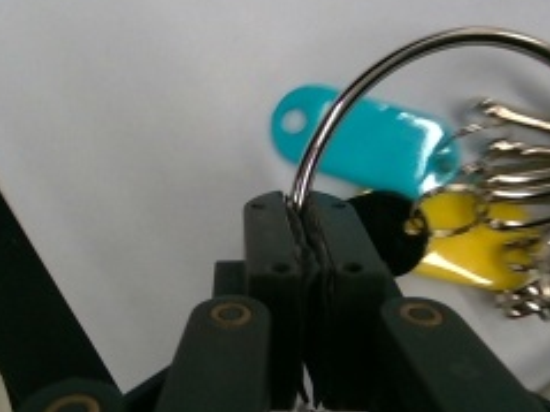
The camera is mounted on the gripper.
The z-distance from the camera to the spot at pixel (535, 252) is 0.13 m.
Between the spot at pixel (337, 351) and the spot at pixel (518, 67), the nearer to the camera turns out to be the spot at pixel (337, 351).
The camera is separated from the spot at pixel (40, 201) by 0.15 m.
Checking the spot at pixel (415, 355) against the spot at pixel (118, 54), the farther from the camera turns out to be the spot at pixel (118, 54).
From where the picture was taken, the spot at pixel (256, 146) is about 0.14 m away.
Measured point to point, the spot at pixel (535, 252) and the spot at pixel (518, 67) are 0.05 m apart.
